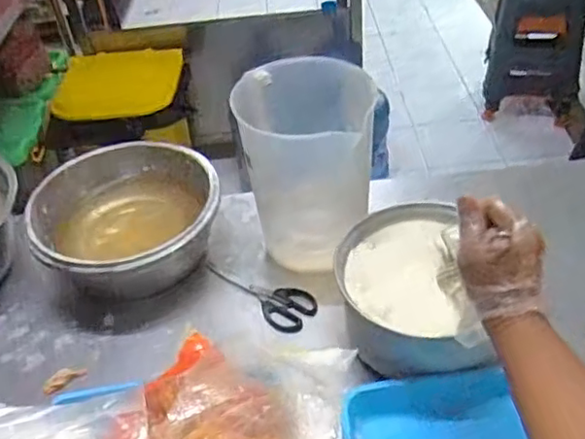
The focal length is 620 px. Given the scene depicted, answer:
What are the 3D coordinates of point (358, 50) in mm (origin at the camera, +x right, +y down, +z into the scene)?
(224, -579, 2121)

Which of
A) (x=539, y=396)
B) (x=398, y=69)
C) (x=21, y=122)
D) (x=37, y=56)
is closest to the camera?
(x=539, y=396)

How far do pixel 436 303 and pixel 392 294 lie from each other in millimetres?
55

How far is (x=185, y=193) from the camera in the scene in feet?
3.440

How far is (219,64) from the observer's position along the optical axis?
2.290 meters

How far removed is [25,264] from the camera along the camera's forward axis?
0.997m

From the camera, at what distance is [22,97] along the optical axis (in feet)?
6.255

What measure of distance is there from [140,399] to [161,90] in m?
1.468

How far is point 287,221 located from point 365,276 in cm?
19.7

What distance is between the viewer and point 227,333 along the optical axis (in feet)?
2.859

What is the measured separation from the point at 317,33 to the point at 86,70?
780 mm

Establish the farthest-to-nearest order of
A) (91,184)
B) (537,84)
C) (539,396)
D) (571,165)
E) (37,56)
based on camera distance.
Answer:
1. (537,84)
2. (37,56)
3. (571,165)
4. (91,184)
5. (539,396)

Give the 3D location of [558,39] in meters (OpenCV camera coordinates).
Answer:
(0.992, -0.673, 2.316)

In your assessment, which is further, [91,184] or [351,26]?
[351,26]

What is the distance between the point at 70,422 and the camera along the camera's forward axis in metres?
0.625

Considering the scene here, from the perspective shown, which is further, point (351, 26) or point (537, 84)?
point (537, 84)

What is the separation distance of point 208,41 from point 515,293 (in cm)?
192.1

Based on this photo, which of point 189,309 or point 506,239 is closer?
point 506,239

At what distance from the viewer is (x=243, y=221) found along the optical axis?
1045mm

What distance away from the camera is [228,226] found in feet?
3.392

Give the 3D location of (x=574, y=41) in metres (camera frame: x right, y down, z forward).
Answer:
(1.029, -0.650, 2.263)

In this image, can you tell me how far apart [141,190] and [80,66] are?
1.091 meters

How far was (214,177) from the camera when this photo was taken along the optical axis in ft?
3.130
